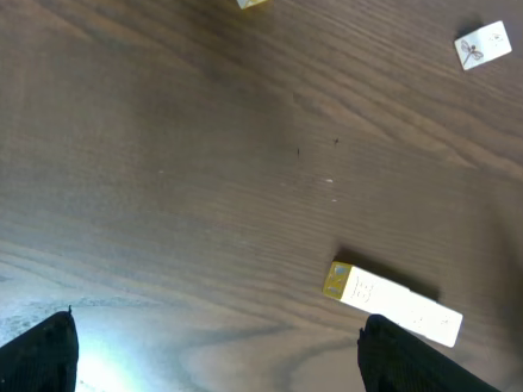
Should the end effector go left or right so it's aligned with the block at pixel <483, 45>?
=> right
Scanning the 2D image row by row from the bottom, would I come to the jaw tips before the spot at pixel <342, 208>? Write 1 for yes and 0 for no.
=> 1
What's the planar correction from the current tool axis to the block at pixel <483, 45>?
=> 23.9 cm to the right, 4.3 cm up
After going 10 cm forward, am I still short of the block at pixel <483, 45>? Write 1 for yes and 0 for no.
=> 1
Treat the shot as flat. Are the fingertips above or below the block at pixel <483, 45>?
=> below
